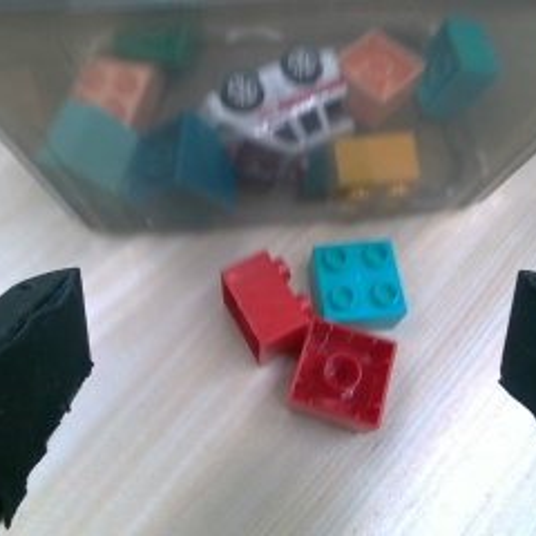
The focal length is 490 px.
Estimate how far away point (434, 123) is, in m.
0.152
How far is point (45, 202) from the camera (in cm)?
22.6
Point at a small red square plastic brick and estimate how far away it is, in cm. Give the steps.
Pixel: (345, 362)
Opposite edges: (298, 362), (388, 389)
Apparent size = √((388 − 298)² + (389 − 362)²) = 94 px
Actual size ≈ 3.2 cm
Distance = focal length × actual size ÷ apparent size = 490 × 3.2 ÷ 94 = 16.7 cm
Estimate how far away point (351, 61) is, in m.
0.121
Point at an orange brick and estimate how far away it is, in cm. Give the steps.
Pixel: (119, 85)
Opposite edges: (83, 67), (157, 104)
Apparent size = √((157 − 83)² + (104 − 67)²) = 83 px
Actual size ≈ 2.1 cm
Distance = focal length × actual size ÷ apparent size = 490 × 2.1 ÷ 83 = 12.4 cm
